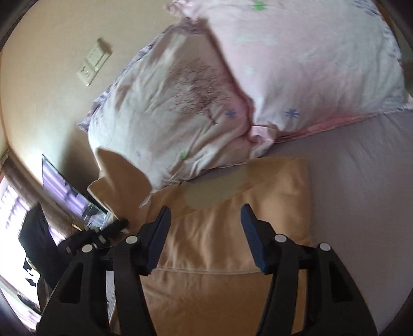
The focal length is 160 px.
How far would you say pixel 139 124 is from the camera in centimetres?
31.5

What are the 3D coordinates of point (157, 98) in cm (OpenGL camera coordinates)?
(-9.6, 13.3, -27.5)

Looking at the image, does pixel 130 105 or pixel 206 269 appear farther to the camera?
pixel 130 105

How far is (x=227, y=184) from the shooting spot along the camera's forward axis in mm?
319

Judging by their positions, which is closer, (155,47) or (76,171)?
(155,47)

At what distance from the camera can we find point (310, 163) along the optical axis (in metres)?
0.232

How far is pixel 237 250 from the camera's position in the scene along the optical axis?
0.701 ft

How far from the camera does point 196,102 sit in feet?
0.878

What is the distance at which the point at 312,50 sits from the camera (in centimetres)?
14.1

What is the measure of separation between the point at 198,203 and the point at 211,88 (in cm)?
22.6

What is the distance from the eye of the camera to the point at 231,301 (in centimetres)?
15.8

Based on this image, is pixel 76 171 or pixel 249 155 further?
pixel 76 171

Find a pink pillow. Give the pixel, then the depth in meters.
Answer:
(310, 57), 0.150 meters

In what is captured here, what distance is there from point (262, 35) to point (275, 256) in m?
0.274

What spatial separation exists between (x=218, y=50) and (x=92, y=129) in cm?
42.7

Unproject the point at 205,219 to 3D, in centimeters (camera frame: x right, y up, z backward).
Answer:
(-0.3, -9.7, -29.1)

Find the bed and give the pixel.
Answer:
(361,186)

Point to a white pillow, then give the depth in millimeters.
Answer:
(160,111), 287 millimeters

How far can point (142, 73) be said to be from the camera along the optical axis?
0.865ft

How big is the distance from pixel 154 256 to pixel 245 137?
0.259 metres
